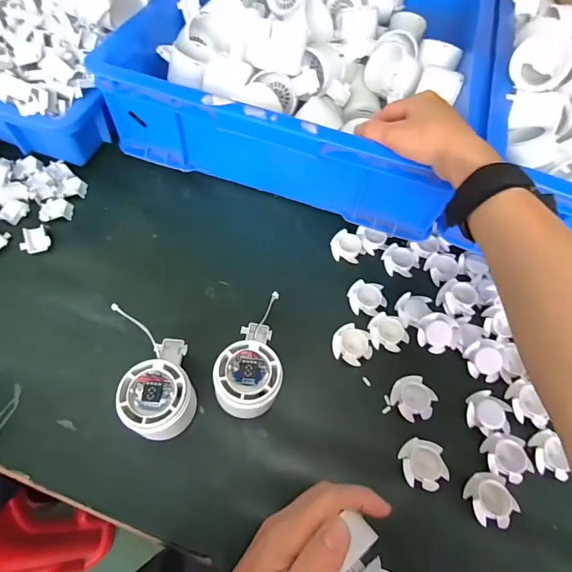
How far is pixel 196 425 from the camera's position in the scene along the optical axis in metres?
0.344

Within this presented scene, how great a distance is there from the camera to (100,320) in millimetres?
387

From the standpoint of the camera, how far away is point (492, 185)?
0.920 ft

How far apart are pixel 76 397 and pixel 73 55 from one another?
0.372 meters

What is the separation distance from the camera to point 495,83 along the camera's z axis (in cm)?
42.1

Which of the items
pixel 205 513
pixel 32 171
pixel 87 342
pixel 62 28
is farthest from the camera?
pixel 32 171

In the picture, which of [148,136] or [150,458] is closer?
[150,458]

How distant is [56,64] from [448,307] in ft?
1.660

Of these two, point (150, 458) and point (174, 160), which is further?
point (174, 160)

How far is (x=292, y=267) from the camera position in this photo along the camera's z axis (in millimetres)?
445

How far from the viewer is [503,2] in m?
0.517

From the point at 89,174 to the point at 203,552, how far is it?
0.430 m

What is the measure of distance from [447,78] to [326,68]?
0.148 meters

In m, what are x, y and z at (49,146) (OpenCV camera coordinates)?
(-0.287, -0.170, 0.460)

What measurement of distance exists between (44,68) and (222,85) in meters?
0.195

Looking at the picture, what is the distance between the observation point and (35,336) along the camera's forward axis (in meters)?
0.368

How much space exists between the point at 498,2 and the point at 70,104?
0.570 m

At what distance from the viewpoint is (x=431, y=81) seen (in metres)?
0.468

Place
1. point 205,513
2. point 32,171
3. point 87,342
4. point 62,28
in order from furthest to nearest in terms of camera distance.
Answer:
point 32,171
point 62,28
point 87,342
point 205,513

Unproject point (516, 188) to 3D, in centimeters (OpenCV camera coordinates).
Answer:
(16.2, -6.9, 27.1)

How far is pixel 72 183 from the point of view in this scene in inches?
18.06

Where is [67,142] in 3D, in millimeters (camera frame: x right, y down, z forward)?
(-253, -167, 438)

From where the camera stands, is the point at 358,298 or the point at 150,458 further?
the point at 358,298
